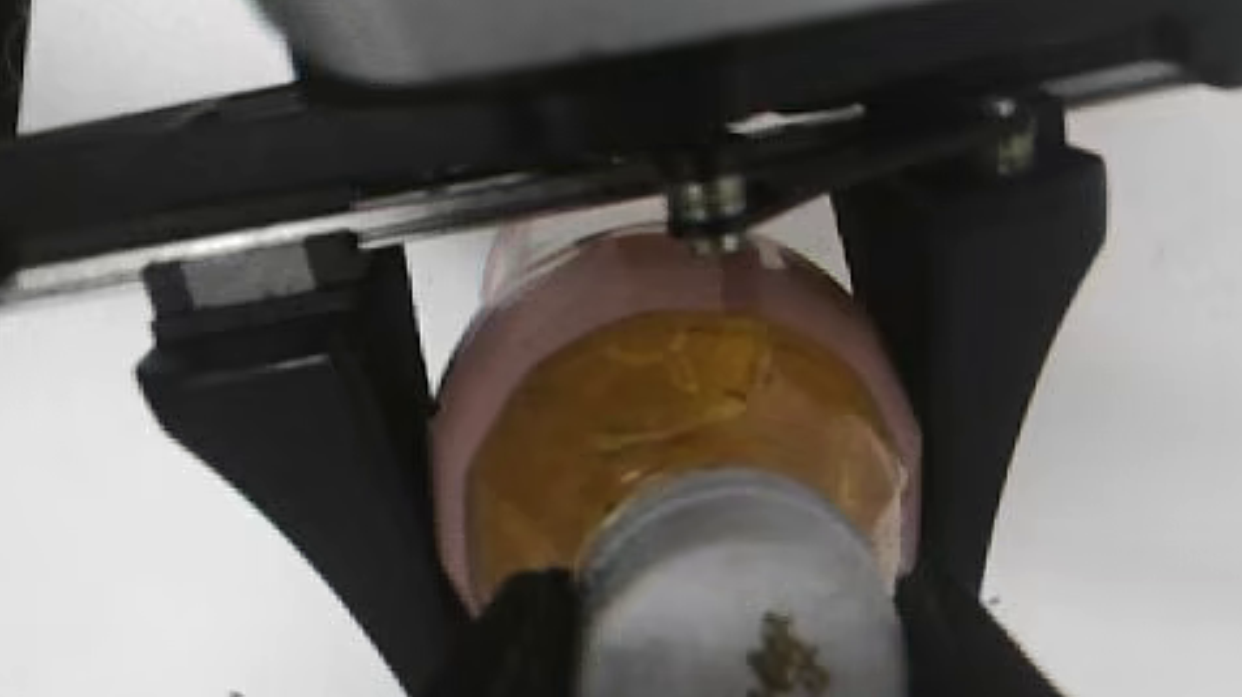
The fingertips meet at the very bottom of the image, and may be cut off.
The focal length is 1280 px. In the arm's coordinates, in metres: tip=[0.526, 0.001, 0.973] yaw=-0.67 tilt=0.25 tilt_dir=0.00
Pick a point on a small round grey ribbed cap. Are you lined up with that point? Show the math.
Small round grey ribbed cap: at (739, 672)
Spot straight below the gripper: (740, 677)
Offset right in the picture ≈ -0.003 m
Offset up in the picture ≈ 0.009 m
Picture right, in the arm's axes = (cos(yaw), sin(yaw)) = (cos(-0.67), sin(-0.67)) = (0.784, -0.621)
Picture up, in the arm's axes = (-sin(yaw), cos(yaw)) = (0.621, 0.784)
Move = offset right × picture right + offset up × picture up = -0.003 × (0.784, -0.621) + 0.009 × (0.621, 0.784) = (0.003, 0.009) m
New position = tip + move = (0.526, 0.001) + (0.003, 0.009) = (0.529, 0.010) m
Length of the move = √(0.003² + 0.009²) = 0.009 m
Lined up (within 0.02 m)? 0.009 < 0.02, so yes
